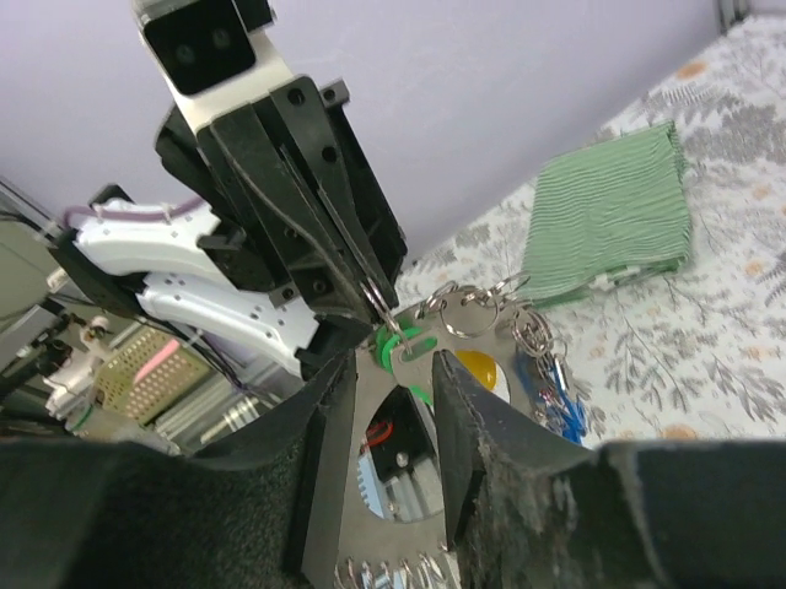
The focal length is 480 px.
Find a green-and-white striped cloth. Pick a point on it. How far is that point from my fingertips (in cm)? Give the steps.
Where the fingertips would meet: pixel (395, 360), depth ≈ 14.9 cm
Green-and-white striped cloth: pixel (609, 226), depth ≈ 57.8 cm
Forward = object depth − fingertip depth = 57.8 − 14.9 = 42.9 cm
Right of the fingertips ≈ 25.7 cm
Down from the fingertips ≈ -10.8 cm
Distance = √(forward² + right² + down²) = √(42.9² + 25.7² + (-10.8)²) = 51.2 cm
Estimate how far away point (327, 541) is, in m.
0.093
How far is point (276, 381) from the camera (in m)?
0.836
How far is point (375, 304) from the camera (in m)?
0.176
